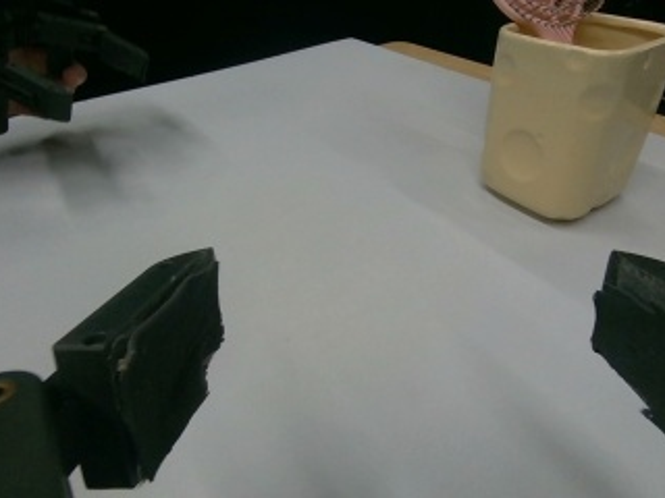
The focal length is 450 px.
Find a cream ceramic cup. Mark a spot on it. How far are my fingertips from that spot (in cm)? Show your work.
Where the fingertips would meet: pixel (396, 274), depth ≈ 11.2 cm
Cream ceramic cup: pixel (576, 92), depth ≈ 23.9 cm
Forward = object depth - fingertip depth = 23.9 - 11.2 = 12.7 cm
Right of the fingertips ≈ 10.6 cm
Down from the fingertips ≈ -9.0 cm
Straight-line distance = √(forward² + right² + down²) = √(12.7² + 10.6² + (-9.0)²) = 18.8 cm
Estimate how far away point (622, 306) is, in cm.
8.5
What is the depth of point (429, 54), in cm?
63.6
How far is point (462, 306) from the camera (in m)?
0.242
